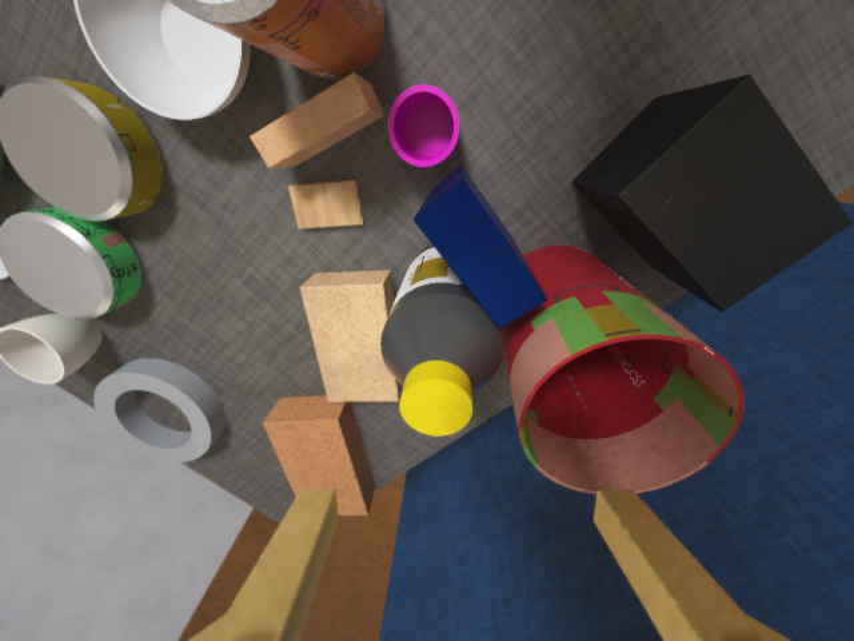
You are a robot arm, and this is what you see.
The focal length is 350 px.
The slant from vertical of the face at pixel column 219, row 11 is 45°.
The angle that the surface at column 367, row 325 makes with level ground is 0°.
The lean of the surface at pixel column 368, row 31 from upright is 0°.
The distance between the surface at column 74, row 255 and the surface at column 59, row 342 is 3 inches.
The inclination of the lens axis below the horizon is 63°.
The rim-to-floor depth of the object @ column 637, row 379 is 5 inches.
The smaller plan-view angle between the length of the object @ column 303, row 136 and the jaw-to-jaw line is 25°.
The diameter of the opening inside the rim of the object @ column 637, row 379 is 3 inches.
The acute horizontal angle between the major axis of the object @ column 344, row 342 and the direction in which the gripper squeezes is 86°.
